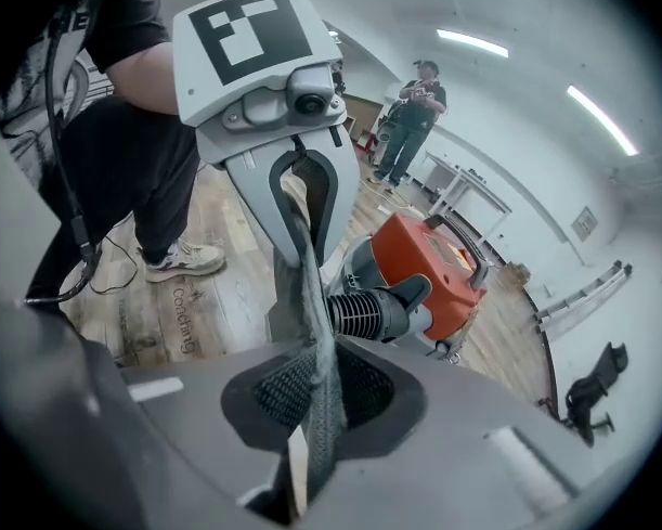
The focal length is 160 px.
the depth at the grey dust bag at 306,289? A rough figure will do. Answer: ~13 centimeters
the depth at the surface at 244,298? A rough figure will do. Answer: ~49 centimeters
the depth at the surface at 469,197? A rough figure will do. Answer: ~255 centimeters
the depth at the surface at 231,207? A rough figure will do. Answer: ~71 centimeters
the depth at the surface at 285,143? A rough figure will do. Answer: ~10 centimeters
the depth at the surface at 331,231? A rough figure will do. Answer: ~14 centimeters
